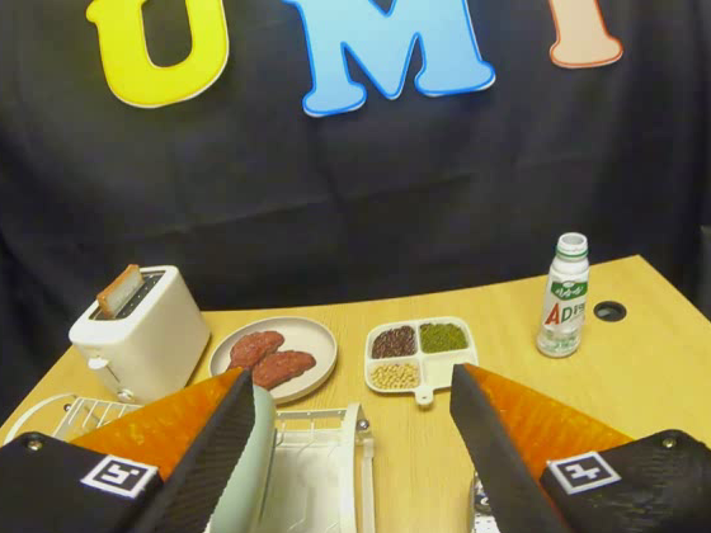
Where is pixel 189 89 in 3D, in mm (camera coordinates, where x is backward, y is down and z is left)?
(-624, -346, 295)

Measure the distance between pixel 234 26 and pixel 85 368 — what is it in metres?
0.739

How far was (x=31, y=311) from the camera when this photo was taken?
81.3 cm

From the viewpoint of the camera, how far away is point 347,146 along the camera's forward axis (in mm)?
693

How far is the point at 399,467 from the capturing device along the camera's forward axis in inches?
16.45

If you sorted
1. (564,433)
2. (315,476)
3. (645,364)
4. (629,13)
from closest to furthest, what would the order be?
1. (564,433)
2. (315,476)
3. (645,364)
4. (629,13)

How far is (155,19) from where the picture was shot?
0.551 metres

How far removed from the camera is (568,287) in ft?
1.489

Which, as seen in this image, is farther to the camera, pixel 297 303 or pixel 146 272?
pixel 297 303

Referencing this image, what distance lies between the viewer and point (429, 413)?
19.27 inches

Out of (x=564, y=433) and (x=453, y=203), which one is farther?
(x=453, y=203)

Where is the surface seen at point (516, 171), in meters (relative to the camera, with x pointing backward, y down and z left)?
(-0.715, -0.195, -0.300)

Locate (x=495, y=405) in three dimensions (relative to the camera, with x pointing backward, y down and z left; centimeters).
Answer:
(-12.0, 5.2, -4.3)

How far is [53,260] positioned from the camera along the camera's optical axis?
2.519 feet

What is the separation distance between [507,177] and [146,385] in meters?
0.719

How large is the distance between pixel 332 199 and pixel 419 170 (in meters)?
0.170

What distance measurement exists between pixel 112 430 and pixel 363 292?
75.2 centimetres

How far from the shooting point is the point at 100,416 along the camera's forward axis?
0.480m

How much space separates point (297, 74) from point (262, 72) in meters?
0.062

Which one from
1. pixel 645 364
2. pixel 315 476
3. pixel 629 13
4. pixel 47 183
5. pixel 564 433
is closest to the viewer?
pixel 564 433

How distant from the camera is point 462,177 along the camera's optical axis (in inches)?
28.46

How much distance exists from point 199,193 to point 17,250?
52.7cm

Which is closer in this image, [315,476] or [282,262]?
[315,476]
